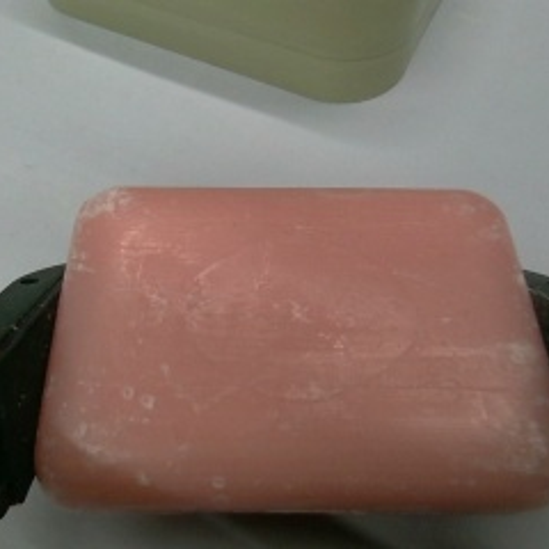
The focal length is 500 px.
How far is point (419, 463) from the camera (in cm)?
6.3
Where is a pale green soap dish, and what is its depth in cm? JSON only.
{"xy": [328, 49], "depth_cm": 12.6}
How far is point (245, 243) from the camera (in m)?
0.078
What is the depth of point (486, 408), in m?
0.066
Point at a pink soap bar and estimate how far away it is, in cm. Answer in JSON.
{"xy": [300, 362], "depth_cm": 6.9}
